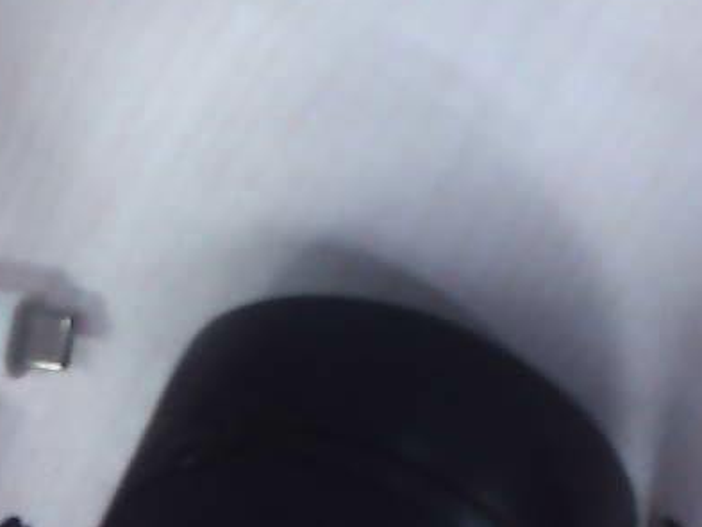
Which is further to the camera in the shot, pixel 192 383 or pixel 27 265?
pixel 27 265

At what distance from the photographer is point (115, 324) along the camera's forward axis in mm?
120

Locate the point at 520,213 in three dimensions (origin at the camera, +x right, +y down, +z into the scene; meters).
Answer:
(0.021, -0.006, 0.097)

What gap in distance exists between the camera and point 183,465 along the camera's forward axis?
0.288 ft

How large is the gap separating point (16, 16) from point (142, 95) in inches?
0.79

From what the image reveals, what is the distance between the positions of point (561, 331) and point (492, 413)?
0.063ft

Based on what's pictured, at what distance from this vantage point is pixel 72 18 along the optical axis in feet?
0.354

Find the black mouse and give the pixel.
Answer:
(358, 481)

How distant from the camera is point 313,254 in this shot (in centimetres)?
10.7

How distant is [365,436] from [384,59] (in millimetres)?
44

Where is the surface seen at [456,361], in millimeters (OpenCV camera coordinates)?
(12, 11, 90)

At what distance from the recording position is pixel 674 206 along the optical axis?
9.1 cm

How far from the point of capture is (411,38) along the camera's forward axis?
0.312 ft

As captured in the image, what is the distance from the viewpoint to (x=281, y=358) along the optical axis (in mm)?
91

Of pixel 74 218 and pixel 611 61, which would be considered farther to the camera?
pixel 74 218

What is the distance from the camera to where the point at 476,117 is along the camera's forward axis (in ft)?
0.313

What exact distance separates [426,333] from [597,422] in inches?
1.08
